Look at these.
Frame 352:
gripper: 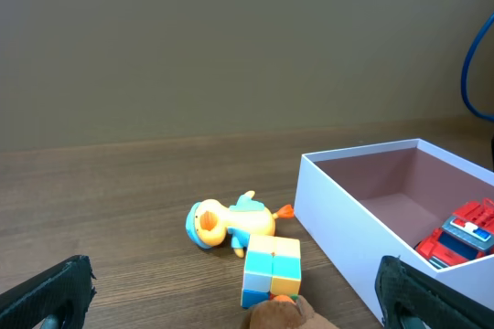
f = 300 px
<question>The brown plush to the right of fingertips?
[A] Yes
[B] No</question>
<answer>A</answer>
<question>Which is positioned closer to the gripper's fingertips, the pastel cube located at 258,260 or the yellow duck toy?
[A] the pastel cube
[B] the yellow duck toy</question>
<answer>A</answer>
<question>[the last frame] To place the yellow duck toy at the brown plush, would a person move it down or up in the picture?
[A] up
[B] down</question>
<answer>B</answer>
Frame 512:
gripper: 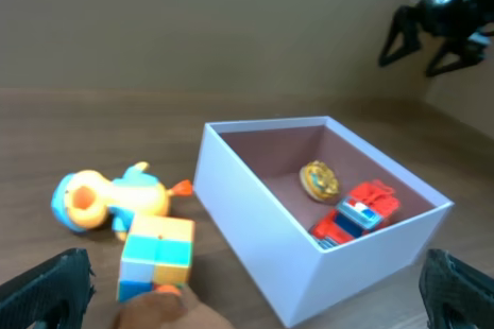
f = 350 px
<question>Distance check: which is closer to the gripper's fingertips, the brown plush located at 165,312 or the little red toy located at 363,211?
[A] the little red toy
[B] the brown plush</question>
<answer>B</answer>
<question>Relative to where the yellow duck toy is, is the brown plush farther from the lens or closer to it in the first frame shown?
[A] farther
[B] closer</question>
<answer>B</answer>
